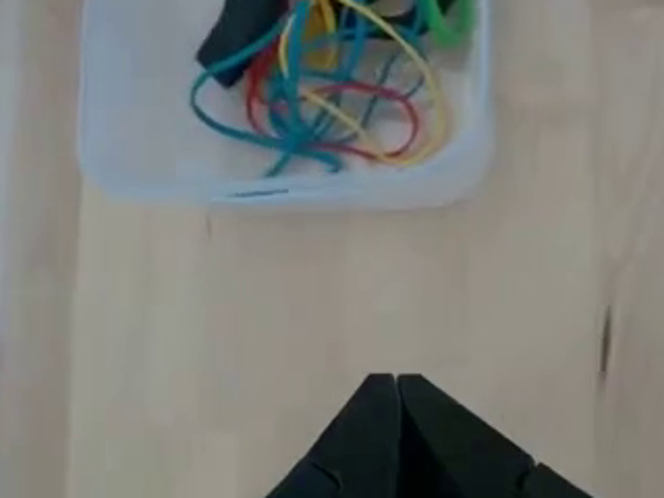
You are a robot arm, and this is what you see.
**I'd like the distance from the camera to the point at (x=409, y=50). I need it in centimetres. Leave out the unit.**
25.4

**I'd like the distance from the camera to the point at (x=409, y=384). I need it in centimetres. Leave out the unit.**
10.1

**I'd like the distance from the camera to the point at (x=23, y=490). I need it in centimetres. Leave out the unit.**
31.8

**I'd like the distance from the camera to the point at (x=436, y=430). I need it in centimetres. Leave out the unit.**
8.2

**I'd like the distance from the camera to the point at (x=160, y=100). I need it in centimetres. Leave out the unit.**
32.3

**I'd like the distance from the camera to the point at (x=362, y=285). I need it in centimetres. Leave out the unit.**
27.4

